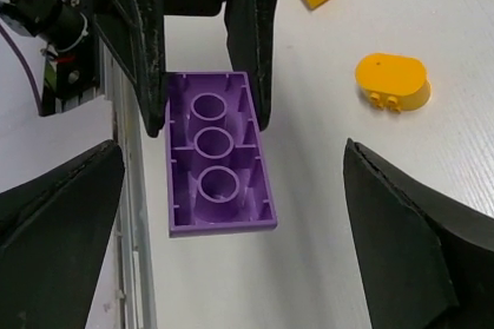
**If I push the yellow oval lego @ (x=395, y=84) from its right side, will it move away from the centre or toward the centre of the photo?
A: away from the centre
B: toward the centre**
B

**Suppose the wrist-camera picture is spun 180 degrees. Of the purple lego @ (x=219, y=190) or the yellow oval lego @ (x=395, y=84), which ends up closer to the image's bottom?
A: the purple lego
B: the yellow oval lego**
B

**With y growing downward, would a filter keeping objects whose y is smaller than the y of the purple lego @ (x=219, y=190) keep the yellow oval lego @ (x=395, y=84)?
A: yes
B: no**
A

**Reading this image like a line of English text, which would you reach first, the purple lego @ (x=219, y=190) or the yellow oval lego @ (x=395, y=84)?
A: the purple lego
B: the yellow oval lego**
A

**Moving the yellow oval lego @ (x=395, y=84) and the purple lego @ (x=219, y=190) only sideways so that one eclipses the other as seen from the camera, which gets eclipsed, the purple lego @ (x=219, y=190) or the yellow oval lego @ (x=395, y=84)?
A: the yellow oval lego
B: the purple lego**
A

